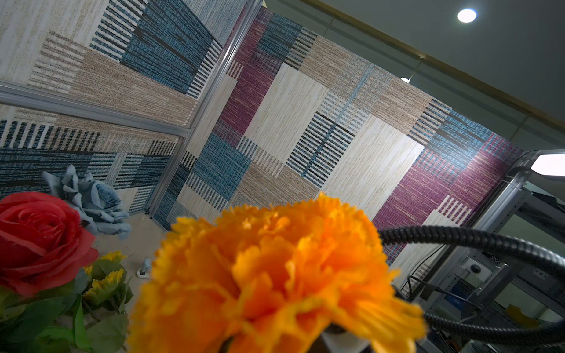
point (173, 76) z-depth - 651mm
range to point (436, 54) - 2086mm
point (168, 221) distance from viewpoint - 925mm
